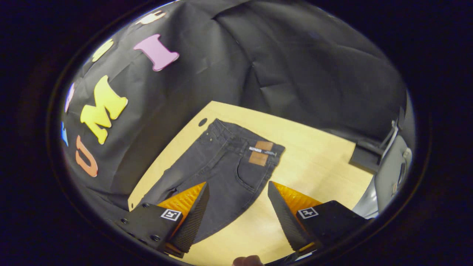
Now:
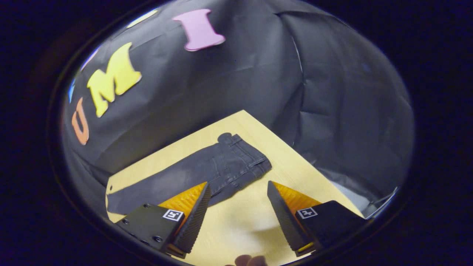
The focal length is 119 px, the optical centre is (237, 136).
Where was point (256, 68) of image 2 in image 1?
[209, 68]
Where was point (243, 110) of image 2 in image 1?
[212, 101]
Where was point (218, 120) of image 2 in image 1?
[197, 114]
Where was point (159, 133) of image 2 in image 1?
[156, 138]
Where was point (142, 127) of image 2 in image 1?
[142, 137]
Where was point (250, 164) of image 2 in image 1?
[222, 126]
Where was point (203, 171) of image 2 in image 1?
[196, 145]
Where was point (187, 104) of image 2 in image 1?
[169, 109]
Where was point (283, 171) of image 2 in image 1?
[245, 122]
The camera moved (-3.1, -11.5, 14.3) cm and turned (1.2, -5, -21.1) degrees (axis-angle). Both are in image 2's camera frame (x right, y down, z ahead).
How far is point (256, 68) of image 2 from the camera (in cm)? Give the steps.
Match in image 1: (209, 68)
Lens distortion: too large to triangulate
Depth ≈ 46.3 cm
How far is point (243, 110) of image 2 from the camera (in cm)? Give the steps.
Match in image 1: (212, 101)
Lens distortion: too large to triangulate
Depth ≈ 56.2 cm
